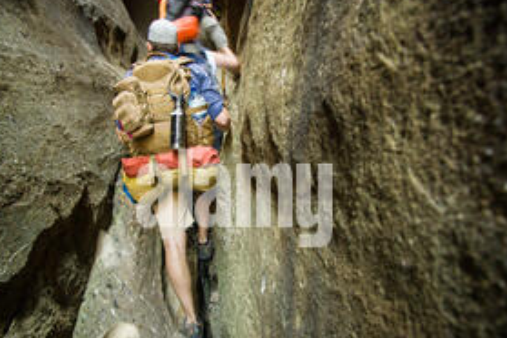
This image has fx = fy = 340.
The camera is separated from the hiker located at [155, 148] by 1.71 m.
